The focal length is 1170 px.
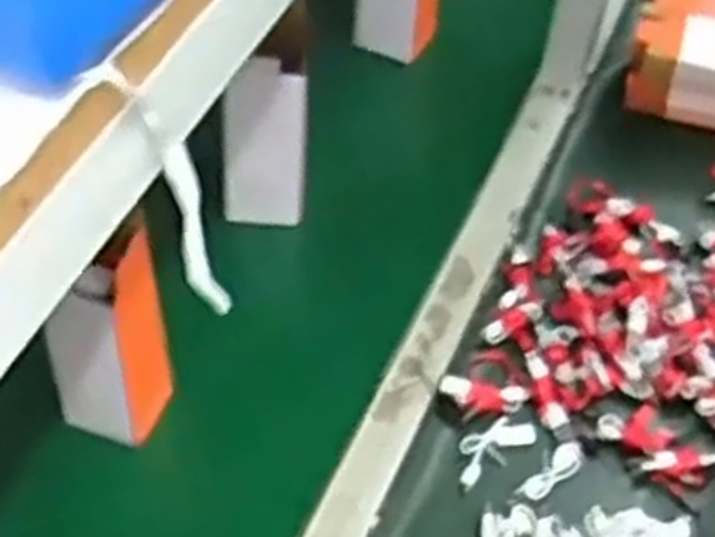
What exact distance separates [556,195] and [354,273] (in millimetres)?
254

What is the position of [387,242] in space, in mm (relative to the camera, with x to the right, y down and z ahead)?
(32, -28, 1246)

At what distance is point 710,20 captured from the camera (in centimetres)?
108.1

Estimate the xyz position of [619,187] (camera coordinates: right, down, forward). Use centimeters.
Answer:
(24.5, -7.6, 110.1)

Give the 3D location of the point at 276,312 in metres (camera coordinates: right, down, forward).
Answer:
(-0.081, 0.044, 1.164)

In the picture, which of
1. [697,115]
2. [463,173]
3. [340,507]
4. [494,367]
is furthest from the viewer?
[463,173]

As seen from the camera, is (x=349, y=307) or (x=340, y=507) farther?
(x=349, y=307)

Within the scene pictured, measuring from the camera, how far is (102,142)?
13.70 inches

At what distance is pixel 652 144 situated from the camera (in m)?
1.13

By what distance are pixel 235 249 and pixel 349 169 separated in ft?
0.53

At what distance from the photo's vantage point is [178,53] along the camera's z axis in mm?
374

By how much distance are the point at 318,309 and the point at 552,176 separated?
0.908 ft

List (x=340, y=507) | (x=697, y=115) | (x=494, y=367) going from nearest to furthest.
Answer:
(x=340, y=507), (x=494, y=367), (x=697, y=115)

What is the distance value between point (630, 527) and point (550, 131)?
17.16 inches

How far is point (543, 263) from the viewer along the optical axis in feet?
3.35

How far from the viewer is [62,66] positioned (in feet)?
1.05

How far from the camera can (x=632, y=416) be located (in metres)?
0.90

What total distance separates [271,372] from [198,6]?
79.9 centimetres

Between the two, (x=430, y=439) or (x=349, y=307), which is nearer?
(x=430, y=439)

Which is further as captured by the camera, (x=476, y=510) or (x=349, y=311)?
(x=349, y=311)

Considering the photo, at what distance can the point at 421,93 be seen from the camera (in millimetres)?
1244

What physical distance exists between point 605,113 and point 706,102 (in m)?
0.09

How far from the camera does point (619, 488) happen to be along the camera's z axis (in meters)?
0.89
